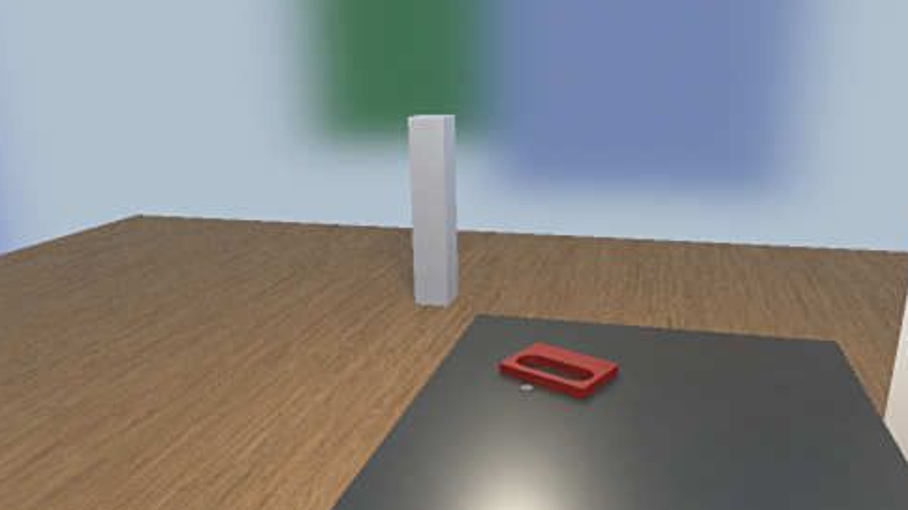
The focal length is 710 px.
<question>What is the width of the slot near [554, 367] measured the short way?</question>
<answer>approx. 0.05 m</answer>
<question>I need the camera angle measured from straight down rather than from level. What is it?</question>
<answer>approx. 75°</answer>
